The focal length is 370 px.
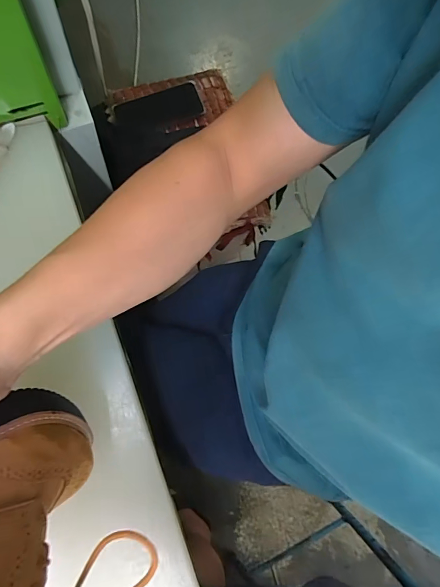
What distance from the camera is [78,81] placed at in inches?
17.88

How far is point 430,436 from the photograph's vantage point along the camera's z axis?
0.727 ft

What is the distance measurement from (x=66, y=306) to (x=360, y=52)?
231 millimetres

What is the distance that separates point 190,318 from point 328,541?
883mm

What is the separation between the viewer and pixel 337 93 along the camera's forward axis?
236 mm

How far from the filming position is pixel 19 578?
17.7 centimetres

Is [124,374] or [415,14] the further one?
[124,374]

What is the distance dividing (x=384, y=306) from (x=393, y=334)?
0.02 m

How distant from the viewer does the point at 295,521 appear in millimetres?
1033

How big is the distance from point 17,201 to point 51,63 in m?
0.17

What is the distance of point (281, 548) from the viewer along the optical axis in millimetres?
1001

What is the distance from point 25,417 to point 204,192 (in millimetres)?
206

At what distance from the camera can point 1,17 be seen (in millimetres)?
314

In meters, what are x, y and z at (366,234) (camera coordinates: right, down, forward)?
(0.085, -0.035, 0.232)

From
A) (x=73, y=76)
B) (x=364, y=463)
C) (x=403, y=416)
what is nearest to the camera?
(x=403, y=416)

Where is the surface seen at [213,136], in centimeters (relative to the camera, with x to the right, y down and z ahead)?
(-0.8, -12.8, 30.1)

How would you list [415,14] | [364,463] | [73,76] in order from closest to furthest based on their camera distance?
[415,14] < [364,463] < [73,76]

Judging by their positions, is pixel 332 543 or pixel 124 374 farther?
pixel 332 543

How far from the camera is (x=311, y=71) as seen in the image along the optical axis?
0.781 ft

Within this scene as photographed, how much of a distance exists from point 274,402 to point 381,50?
0.26m

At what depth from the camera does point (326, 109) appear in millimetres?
242

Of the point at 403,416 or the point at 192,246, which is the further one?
the point at 192,246

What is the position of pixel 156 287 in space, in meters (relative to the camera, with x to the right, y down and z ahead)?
(-0.053, -0.005, 0.291)
